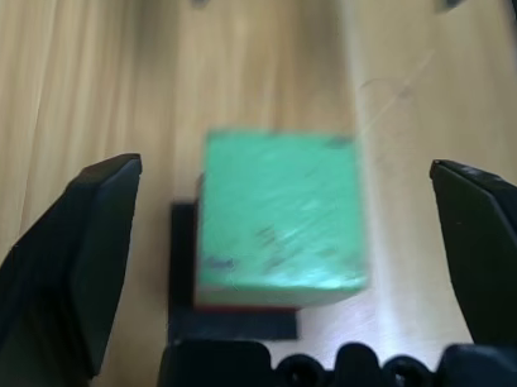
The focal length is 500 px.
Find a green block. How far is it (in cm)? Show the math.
Position in the image: (281, 221)
Endpoints: (200, 217), (363, 223)
Apparent size = sqrt((363 - 200)^2 + (223 - 217)^2) = 163 px
True size ≈ 4.2 cm
Depth = focal length * true size / apparent size = 500 * 4.2 / 163 = 12.9 cm
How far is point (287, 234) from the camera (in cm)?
12.5
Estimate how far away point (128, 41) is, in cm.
23.9
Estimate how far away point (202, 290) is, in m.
0.12
